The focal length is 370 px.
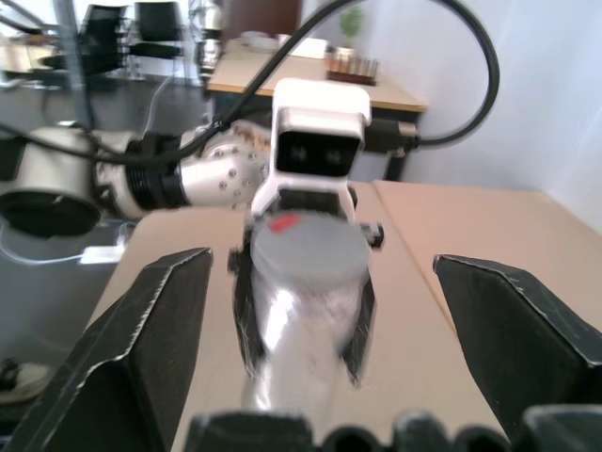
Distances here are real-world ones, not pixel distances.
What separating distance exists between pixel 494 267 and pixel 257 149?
20.6 cm

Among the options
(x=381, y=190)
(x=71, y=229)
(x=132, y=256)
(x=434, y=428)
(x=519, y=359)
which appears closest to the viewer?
(x=434, y=428)

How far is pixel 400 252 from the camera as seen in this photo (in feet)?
1.74

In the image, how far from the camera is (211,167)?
260 millimetres

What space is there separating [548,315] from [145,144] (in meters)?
0.26

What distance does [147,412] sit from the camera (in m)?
0.06

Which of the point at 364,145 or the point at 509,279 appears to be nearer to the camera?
the point at 509,279

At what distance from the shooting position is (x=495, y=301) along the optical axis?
0.08m

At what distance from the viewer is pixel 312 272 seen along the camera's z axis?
14.1 cm

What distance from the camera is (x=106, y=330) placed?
0.202 ft

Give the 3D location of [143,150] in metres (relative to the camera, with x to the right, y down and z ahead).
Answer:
(-0.109, -0.053, 0.261)

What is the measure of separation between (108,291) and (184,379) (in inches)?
14.04

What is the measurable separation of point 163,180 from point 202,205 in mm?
35

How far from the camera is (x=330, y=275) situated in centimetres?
14.0

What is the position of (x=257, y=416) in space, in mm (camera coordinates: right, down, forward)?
(-6, 26, 50)

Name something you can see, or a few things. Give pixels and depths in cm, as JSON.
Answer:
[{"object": "lid", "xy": [308, 250], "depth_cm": 15.0}]

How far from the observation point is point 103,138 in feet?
0.91

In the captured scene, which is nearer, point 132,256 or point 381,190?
point 132,256
